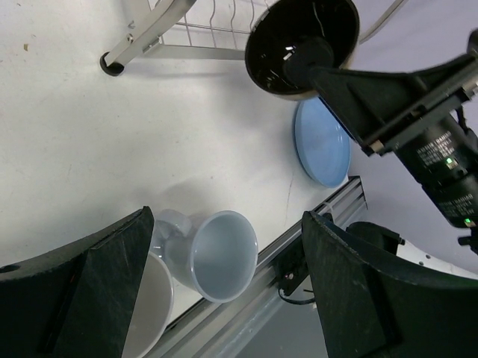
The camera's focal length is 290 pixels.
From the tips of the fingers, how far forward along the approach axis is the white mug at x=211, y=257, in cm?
6.2cm
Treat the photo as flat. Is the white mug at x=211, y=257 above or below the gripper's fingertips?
below
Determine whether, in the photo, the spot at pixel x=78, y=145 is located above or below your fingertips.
above
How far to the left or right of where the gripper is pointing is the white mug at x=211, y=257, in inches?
left: 1.0in
